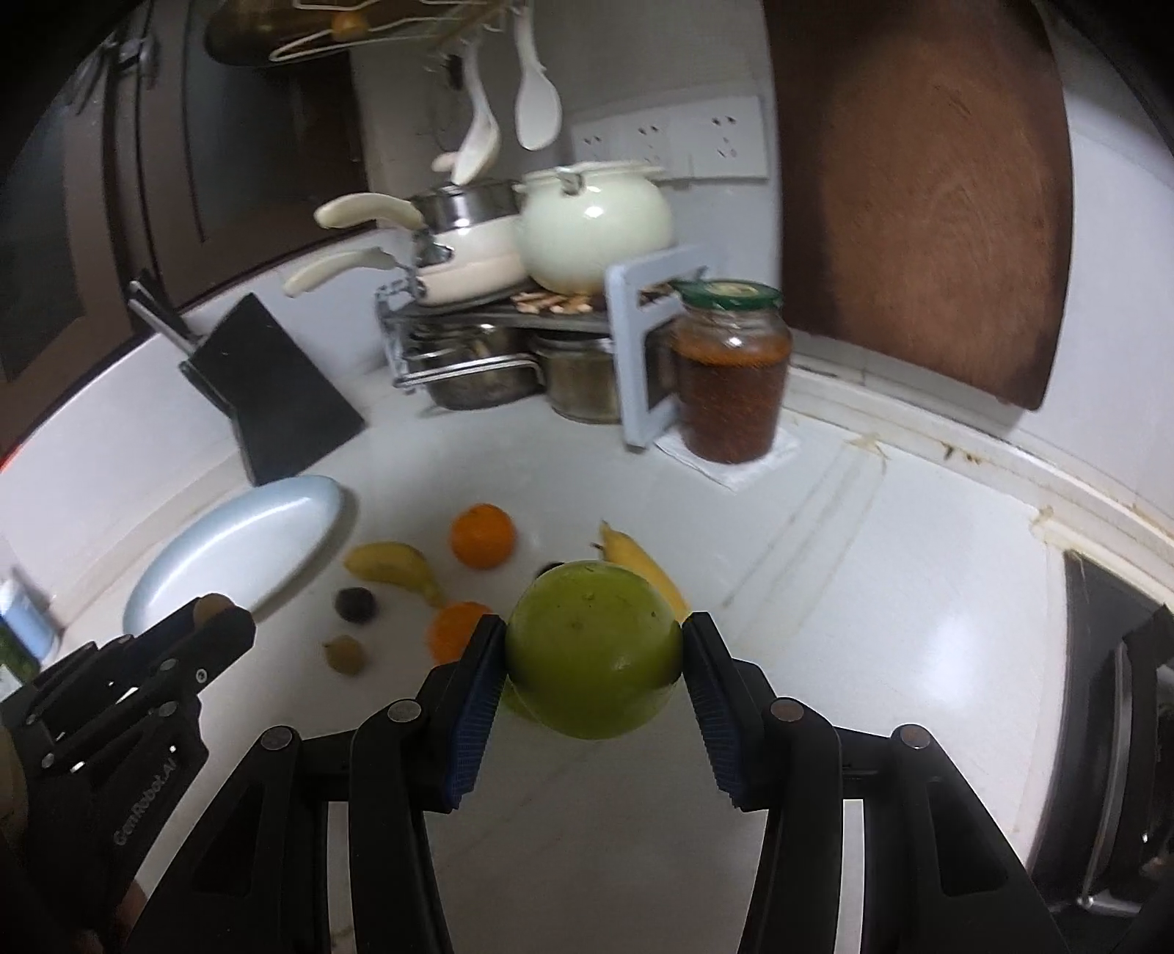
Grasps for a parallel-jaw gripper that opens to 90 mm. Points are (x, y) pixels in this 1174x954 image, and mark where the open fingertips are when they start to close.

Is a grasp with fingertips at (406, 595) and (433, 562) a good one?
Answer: Yes

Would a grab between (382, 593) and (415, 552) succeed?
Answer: Yes

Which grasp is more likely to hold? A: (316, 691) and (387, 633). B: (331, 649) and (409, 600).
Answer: A

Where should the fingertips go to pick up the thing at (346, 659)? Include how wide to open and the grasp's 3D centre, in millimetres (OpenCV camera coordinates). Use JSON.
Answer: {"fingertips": [[311, 687], [390, 633]], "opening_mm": 69, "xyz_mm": [-161, 103, 255]}

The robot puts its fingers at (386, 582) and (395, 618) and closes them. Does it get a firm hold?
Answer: No

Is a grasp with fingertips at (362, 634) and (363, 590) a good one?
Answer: Yes

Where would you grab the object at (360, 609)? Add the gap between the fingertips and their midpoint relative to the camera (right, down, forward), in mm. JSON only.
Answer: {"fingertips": [[335, 628], [386, 600]], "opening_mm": 45, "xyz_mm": [-167, 79, 287]}

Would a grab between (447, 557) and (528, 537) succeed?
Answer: Yes

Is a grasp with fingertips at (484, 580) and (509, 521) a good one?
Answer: Yes

